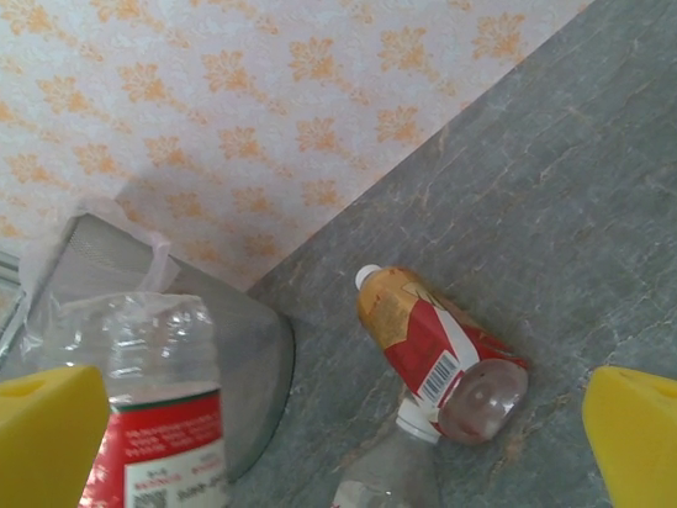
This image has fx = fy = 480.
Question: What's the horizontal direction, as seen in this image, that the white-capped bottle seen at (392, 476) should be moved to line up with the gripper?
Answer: left

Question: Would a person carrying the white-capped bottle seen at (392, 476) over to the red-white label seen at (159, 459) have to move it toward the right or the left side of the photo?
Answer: left

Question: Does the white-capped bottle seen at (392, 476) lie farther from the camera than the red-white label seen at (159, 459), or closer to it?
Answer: farther

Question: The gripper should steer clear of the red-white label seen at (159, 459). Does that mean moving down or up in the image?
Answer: up

